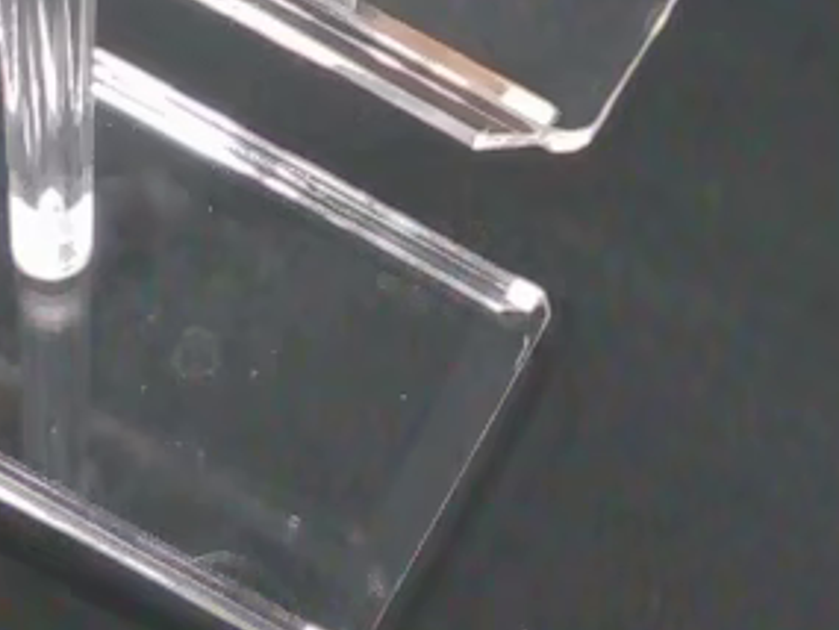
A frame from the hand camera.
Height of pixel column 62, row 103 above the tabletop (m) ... 0.072
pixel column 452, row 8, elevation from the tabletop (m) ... 0.186
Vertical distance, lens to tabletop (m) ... 0.361
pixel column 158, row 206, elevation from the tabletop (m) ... 0.000
